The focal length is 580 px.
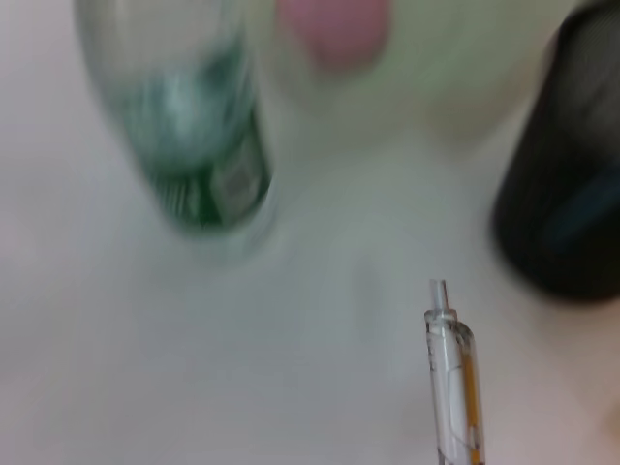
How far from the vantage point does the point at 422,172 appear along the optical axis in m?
0.329

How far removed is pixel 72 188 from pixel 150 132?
0.150 m

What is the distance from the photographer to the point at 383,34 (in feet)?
1.145

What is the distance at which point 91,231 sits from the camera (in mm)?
330

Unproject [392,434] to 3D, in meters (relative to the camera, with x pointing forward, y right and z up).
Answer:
(0.267, 0.035, -0.091)

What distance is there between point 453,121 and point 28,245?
0.823ft

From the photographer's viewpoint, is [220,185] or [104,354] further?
[104,354]

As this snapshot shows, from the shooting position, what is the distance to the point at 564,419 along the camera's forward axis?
264 mm

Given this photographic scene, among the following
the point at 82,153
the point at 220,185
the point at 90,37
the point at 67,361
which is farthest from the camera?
the point at 82,153

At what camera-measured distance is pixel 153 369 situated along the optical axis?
11.48 inches

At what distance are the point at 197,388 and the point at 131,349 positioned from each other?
0.041 metres

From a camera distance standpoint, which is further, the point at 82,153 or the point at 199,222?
the point at 82,153

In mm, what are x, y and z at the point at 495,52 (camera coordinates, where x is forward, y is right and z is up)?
(356, 108, 109)

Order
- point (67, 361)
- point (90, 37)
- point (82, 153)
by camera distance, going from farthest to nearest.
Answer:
1. point (82, 153)
2. point (67, 361)
3. point (90, 37)

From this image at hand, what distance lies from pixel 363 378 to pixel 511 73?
203 mm

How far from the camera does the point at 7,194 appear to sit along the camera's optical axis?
34.7 cm

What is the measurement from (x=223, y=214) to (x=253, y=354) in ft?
0.242

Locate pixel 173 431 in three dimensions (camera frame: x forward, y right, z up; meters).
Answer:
(0.277, -0.067, -0.093)

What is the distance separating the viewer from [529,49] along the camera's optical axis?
358 mm

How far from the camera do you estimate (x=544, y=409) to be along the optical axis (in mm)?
267

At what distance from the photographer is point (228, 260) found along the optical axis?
1.024 ft

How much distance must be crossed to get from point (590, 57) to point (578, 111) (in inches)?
0.97
